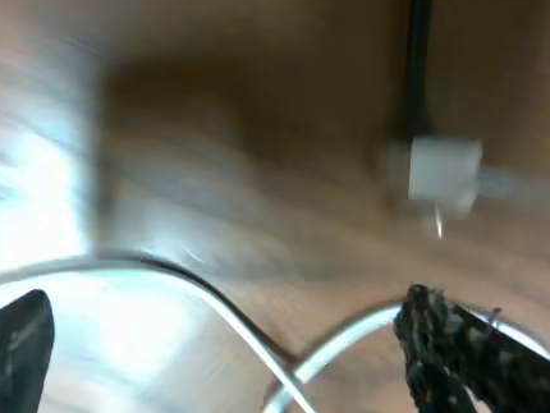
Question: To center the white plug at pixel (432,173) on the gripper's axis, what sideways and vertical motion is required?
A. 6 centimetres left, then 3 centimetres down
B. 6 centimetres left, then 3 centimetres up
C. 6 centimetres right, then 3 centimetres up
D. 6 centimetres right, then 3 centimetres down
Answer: C

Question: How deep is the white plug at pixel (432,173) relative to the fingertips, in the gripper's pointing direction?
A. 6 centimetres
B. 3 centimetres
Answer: B

